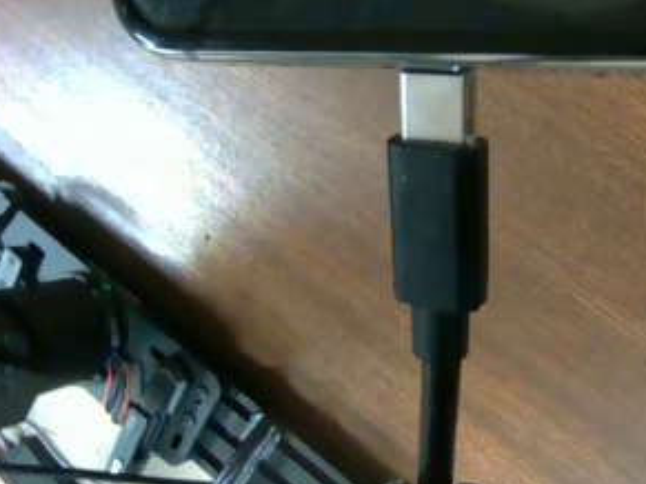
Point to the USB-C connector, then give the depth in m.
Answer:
(436, 220), 0.082 m

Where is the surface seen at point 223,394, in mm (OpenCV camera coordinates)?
(-56, 88, 432)

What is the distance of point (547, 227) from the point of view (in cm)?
35.4

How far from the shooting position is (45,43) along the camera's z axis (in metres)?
0.511

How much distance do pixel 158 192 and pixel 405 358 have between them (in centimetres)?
19.1

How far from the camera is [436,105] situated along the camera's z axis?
7.9cm

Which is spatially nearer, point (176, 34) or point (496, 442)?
point (176, 34)

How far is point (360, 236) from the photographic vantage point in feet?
1.335

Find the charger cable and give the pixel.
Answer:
(436, 409)

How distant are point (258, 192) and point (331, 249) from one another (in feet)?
0.192

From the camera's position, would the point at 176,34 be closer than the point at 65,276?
Yes

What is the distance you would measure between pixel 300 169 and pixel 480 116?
111 millimetres

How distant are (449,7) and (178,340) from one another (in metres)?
0.406

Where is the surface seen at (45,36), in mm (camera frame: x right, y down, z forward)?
(-179, -135, 511)

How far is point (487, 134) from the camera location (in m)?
0.366

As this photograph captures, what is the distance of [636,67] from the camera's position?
59 mm

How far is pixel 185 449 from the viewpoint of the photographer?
44.5 centimetres

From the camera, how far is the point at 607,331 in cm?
34.3

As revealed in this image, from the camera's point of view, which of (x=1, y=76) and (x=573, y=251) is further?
(x=1, y=76)
